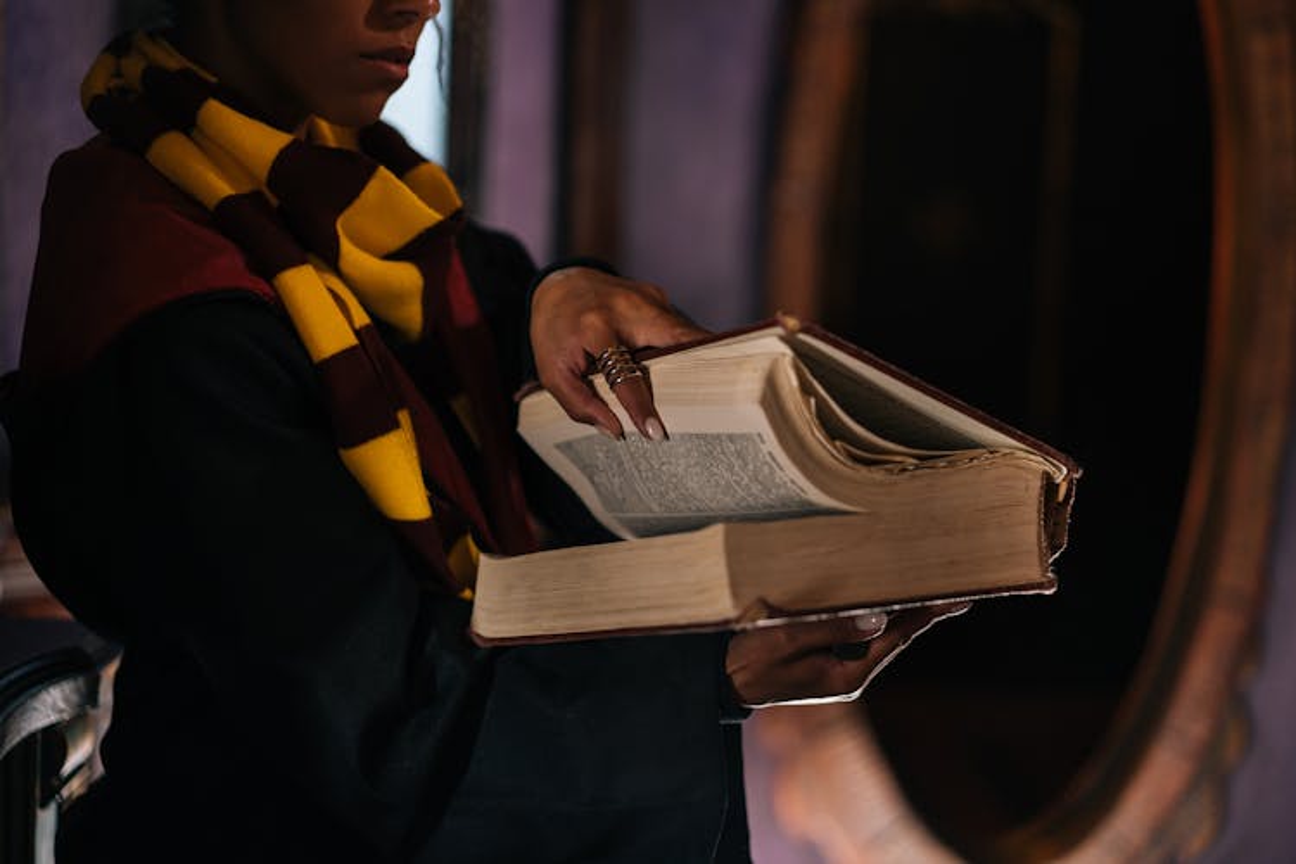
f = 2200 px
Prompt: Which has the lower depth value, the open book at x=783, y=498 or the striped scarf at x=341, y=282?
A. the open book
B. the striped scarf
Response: A

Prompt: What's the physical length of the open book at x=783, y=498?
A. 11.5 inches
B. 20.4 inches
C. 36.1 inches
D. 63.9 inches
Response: A

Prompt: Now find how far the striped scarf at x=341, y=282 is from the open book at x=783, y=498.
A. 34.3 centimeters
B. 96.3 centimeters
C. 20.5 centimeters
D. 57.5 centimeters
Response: A

